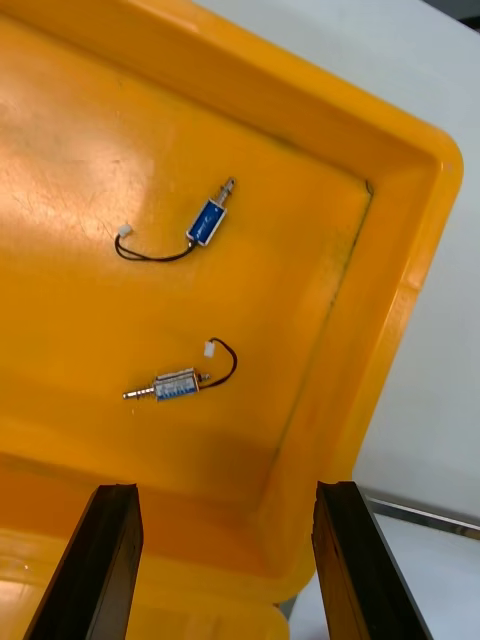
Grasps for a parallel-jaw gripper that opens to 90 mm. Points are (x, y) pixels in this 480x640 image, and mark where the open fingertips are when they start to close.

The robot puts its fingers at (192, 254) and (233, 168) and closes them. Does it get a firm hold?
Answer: Yes

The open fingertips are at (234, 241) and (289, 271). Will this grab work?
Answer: No

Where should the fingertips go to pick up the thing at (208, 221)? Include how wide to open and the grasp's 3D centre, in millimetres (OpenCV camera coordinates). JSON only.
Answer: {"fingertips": [[189, 195], [235, 226]], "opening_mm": 38, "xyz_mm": [-12, -69, 272]}

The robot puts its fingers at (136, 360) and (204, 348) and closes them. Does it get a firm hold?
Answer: No

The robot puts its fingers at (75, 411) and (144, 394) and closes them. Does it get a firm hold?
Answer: No

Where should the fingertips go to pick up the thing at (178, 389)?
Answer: [[169, 357], [183, 405]]

